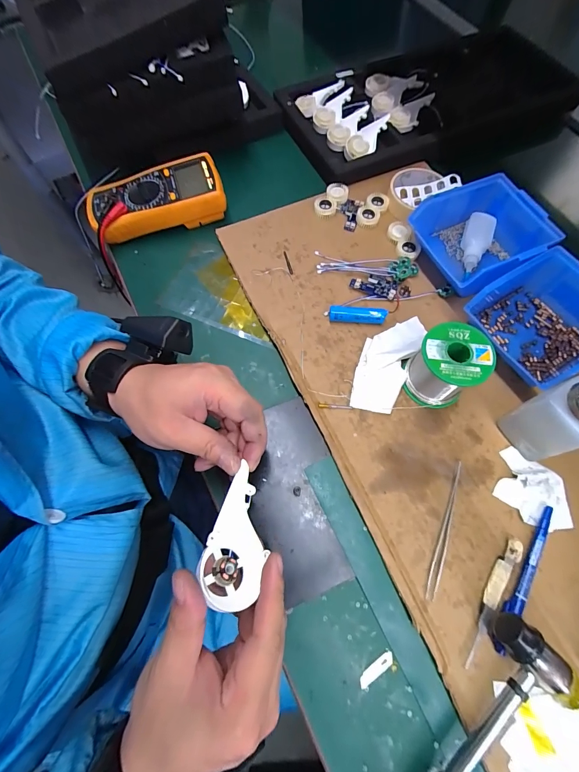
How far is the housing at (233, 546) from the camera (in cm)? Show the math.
Edge pixels: (246, 462), (208, 607)
Real span parallel to the image plane ≈ 10.6 cm
Span in the image = √((246 − 208)² + (607 − 462)²) = 150 px
Focal length ≈ 330 px
Distance = focal length × real span / span in the image = 330 × 10.6 / 150 = 23.3 cm
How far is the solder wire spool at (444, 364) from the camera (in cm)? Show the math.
Edge pixels: (406, 365), (495, 364)
Real span parallel to the image plane ≈ 9.6 cm
Span in the image = √((495 − 406)² + (365 − 364)²) = 89 px
Distance = focal length × real span / span in the image = 330 × 9.6 / 89 = 35.6 cm
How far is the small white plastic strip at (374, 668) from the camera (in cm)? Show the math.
Edge pixels: (360, 685), (392, 654)
Real span parallel to the image plane ≈ 4.0 cm
Span in the image = √((392 − 360)² + (685 − 654)²) = 45 px
Distance = focal length × real span / span in the image = 330 × 4.0 / 45 = 29.3 cm
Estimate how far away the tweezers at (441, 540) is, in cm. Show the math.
Edge pixels: (459, 461), (429, 601)
Real span parallel to the image plane ≈ 14.1 cm
Span in the image = √((459 − 429)² + (601 − 461)²) = 143 px
Distance = focal length × real span / span in the image = 330 × 14.1 / 143 = 32.5 cm
